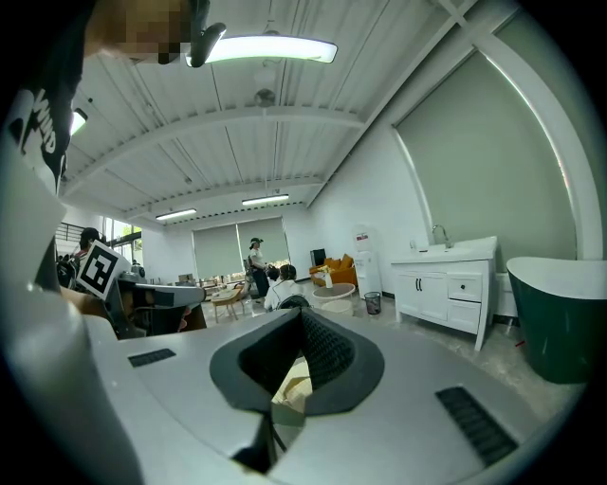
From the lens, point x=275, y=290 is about 52.3 in away.
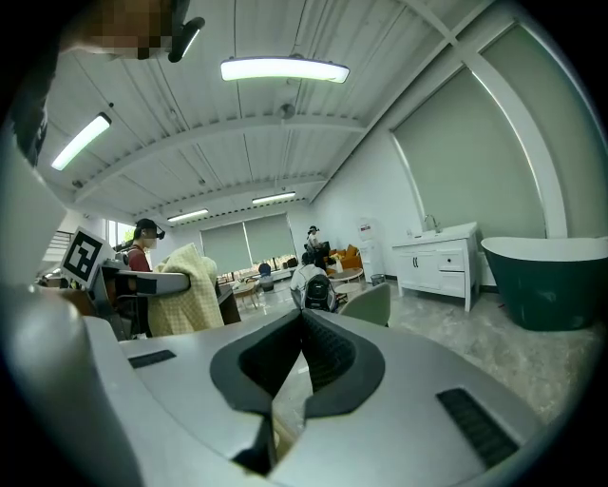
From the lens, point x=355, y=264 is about 120.7 in away.
